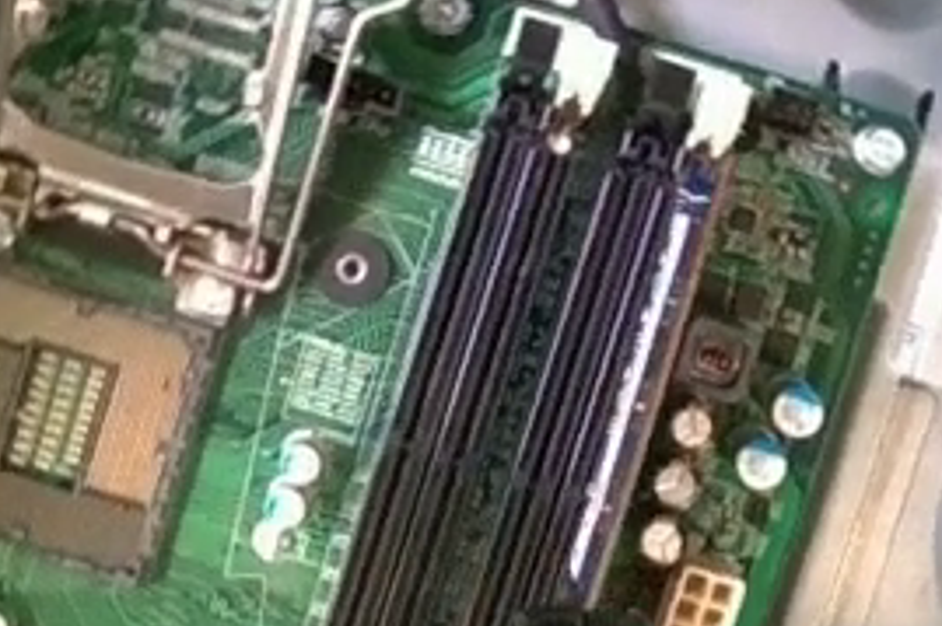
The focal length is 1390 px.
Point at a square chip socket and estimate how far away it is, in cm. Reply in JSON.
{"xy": [61, 403], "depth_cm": 21.8}
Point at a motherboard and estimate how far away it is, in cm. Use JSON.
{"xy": [22, 330], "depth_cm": 21.7}
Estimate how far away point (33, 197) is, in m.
0.21
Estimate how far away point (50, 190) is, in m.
0.21
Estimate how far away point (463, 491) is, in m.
0.21
